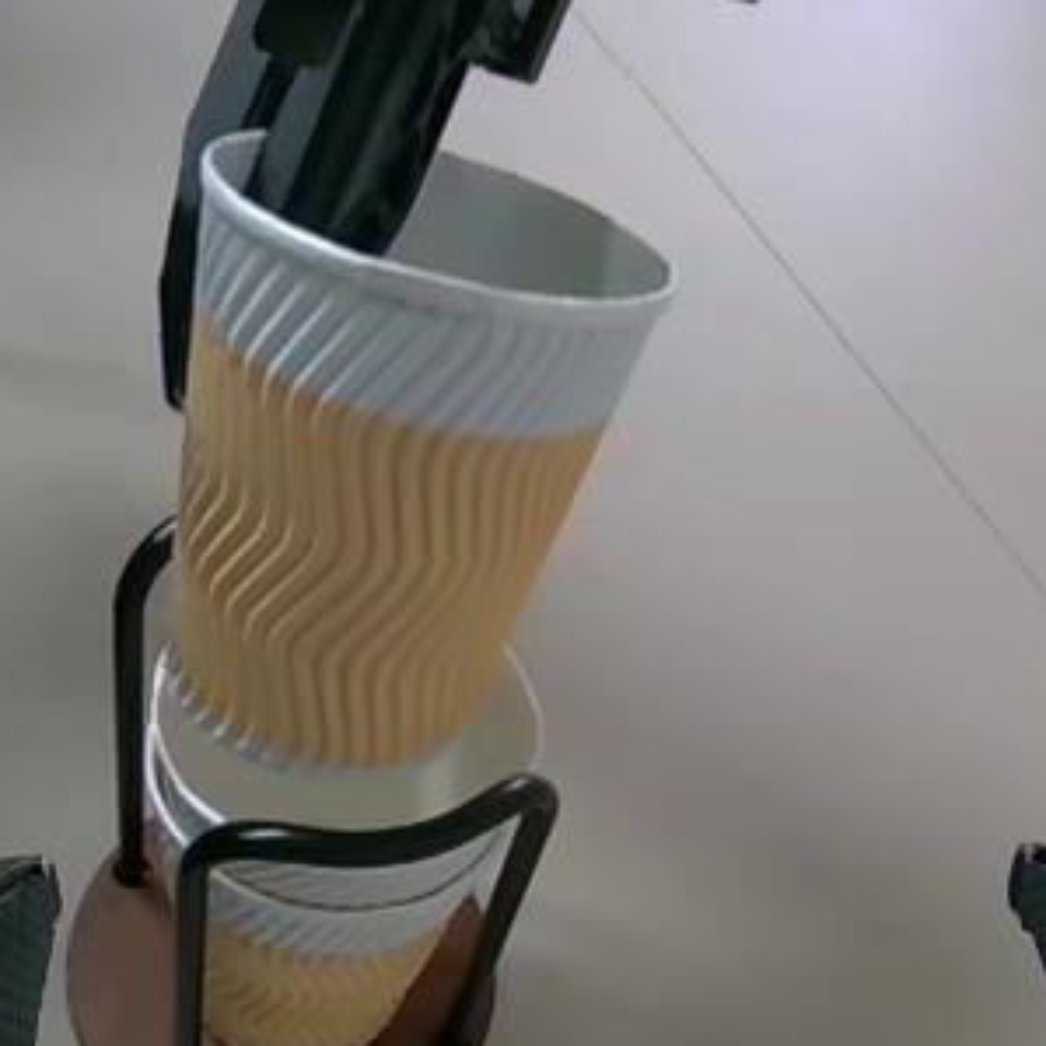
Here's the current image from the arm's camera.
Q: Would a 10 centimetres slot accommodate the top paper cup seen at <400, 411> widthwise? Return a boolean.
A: True
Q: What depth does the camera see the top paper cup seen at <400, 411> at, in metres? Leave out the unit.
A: 0.184
